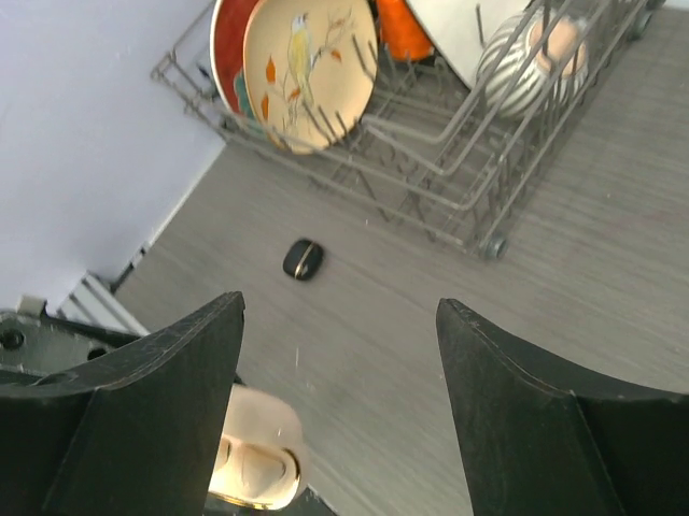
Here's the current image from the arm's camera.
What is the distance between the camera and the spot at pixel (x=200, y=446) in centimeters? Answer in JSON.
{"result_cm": 10.8}
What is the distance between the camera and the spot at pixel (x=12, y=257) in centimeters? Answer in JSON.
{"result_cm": 56.9}
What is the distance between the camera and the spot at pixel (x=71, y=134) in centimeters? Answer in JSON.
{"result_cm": 55.2}
